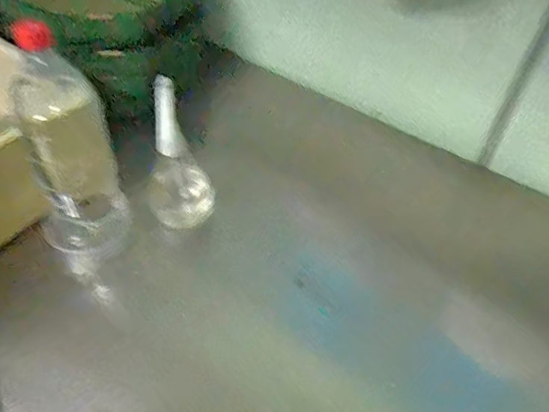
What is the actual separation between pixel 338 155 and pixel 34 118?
1.507 feet

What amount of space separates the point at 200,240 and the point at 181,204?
6.8 cm

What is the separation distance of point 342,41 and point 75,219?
540 mm

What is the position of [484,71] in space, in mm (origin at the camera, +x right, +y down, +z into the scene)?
(327, -210, 760)

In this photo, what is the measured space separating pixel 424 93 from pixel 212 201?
0.403 meters

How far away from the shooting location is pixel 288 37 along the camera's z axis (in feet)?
2.717

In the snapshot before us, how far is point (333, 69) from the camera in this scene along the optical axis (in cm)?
88.3

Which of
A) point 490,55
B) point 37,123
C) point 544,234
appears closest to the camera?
point 37,123

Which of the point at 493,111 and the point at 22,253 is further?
the point at 493,111

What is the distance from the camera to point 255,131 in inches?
28.99

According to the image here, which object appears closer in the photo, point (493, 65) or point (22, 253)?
point (22, 253)

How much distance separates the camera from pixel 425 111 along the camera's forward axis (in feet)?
2.701

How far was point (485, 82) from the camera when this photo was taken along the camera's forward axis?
0.764 meters

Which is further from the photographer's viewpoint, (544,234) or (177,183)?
(544,234)

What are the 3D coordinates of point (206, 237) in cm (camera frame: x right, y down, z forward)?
(-10.3, 4.7, 73.3)

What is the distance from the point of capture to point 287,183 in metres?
0.789

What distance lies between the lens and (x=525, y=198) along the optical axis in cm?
83.6

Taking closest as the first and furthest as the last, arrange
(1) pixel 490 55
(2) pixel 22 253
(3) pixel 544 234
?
(2) pixel 22 253
(1) pixel 490 55
(3) pixel 544 234

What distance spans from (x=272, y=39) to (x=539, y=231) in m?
0.556

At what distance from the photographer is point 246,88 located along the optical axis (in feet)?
2.340

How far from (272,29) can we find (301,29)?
52 mm

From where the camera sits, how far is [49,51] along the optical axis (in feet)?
1.777

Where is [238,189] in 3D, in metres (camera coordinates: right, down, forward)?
(-0.055, -0.025, 0.743)
